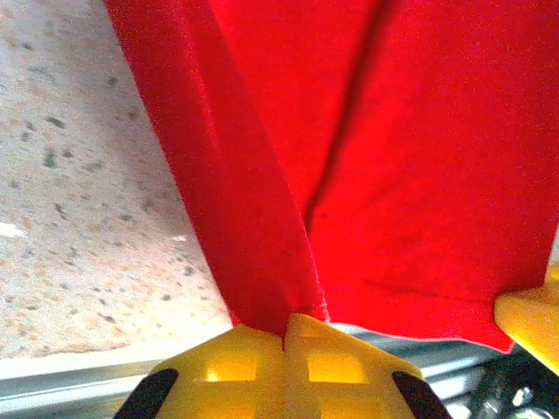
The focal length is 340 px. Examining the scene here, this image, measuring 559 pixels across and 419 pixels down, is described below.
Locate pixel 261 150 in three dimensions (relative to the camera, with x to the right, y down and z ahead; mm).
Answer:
(-6, -19, 111)

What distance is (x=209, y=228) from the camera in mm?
117

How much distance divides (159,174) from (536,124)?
0.151 meters

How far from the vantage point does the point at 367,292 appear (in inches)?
5.81

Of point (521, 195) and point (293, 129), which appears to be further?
point (521, 195)

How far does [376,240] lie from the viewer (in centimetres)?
14.2

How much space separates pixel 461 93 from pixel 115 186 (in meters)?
0.131

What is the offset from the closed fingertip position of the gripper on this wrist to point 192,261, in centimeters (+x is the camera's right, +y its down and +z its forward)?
(-3.4, -1.5, 3.4)

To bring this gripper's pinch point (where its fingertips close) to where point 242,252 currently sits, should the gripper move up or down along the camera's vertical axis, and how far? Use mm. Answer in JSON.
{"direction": "up", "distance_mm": 19}

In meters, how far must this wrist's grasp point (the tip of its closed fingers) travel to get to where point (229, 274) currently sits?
0.036

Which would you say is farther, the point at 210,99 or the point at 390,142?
the point at 390,142

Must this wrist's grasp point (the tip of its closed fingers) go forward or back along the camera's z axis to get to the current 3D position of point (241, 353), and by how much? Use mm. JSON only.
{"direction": "back", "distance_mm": 23}

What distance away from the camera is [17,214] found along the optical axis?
97mm

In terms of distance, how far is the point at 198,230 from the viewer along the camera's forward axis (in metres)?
0.119

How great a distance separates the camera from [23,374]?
11.3 cm

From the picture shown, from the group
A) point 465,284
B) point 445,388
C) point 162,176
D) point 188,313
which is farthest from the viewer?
point 445,388

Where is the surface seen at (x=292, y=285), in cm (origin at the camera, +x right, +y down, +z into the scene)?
(0.4, 2.7, 12.1)

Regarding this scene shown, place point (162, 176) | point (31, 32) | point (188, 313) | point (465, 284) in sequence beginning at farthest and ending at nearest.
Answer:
point (465, 284) → point (188, 313) → point (162, 176) → point (31, 32)

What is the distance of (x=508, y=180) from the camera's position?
0.146 metres

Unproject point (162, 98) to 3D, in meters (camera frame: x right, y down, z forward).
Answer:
(-0.035, -0.033, 0.100)

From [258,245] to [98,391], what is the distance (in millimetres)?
84

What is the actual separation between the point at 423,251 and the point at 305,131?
0.251 ft

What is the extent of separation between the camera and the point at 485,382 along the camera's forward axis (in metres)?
0.291

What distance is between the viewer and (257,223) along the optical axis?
0.380ft

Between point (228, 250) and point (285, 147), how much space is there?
41mm

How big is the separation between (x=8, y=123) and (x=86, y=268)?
0.048 metres
